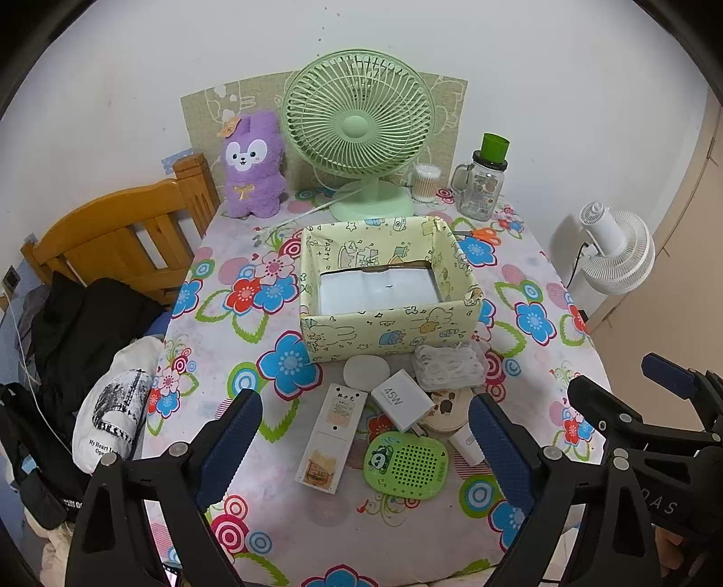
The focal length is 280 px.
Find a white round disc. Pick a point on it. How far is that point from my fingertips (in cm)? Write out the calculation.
Where the fingertips would meet: pixel (363, 387), depth ≈ 13.1 cm
White round disc: pixel (366, 370), depth ≈ 32.2 cm
Forward = object depth − fingertip depth = 32.2 − 13.1 = 19.1 cm
Right of the fingertips ≈ 0.3 cm
Down from the fingertips ≈ 3.1 cm
Total distance = √(forward² + right² + down²) = √(19.1² + 0.3² + 3.1²) = 19.4 cm
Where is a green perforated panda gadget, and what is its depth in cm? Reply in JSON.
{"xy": [406, 465], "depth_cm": 26.4}
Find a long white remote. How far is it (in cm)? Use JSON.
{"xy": [332, 438], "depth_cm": 27.0}
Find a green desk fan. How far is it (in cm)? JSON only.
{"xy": [359, 135], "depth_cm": 31.4}
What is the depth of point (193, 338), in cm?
35.4
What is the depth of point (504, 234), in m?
0.51
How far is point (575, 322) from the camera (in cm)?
38.6
